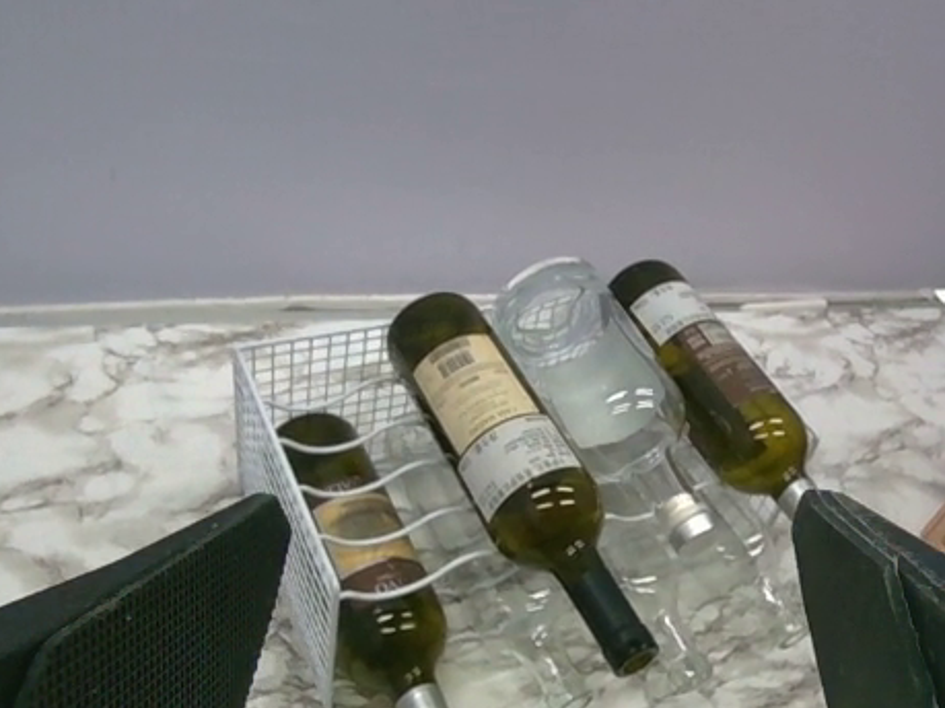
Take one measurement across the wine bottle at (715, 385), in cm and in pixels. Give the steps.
Actual span ≈ 6.0 cm
Edge pixels: (687, 409), (751, 357)
Apparent span = √((751 - 687)² + (409 - 357)²) = 82 px
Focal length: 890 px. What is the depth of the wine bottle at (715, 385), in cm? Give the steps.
Depth = focal length × actual span / apparent span = 890 × 6.0 / 82 = 65.1 cm
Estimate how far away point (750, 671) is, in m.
0.671
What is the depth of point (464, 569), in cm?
67.3
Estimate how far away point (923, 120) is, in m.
0.959
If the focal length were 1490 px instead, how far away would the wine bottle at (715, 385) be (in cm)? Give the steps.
Depth = focal length × actual span / apparent span = 1490 × 6.0 / 82 = 109.0 cm
